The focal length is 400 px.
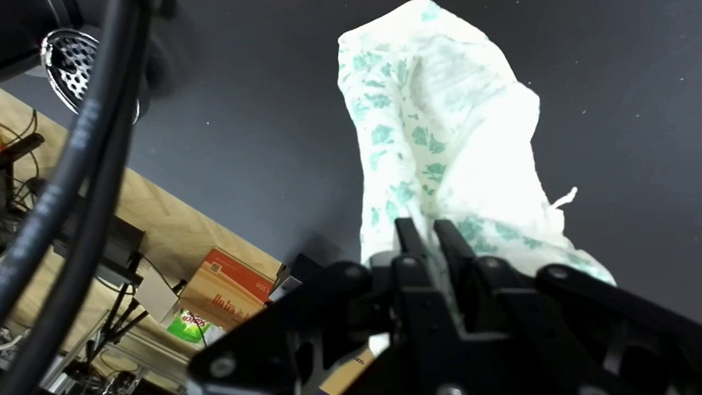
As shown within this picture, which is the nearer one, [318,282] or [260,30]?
[318,282]

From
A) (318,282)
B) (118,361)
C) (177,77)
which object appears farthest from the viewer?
(118,361)

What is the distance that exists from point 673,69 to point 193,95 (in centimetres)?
37.3

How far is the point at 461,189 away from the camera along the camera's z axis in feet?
0.575

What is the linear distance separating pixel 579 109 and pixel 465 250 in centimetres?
21.6

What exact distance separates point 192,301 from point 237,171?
55.20 inches

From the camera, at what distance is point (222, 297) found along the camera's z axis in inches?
66.26

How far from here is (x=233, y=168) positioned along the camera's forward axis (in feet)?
1.382

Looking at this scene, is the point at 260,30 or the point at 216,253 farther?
the point at 216,253

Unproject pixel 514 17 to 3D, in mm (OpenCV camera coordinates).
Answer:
(106, -120, 265)

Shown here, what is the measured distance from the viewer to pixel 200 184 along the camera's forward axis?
0.451 m

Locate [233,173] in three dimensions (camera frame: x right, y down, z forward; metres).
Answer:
(-0.127, -0.027, 0.427)

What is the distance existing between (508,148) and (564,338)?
11.2cm

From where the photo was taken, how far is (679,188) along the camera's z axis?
1.028 ft

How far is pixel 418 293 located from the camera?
0.102 metres

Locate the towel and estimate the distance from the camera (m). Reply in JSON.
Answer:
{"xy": [488, 165], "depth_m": 0.178}

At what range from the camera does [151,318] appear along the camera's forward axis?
7.255 feet

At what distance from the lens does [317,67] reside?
324 mm
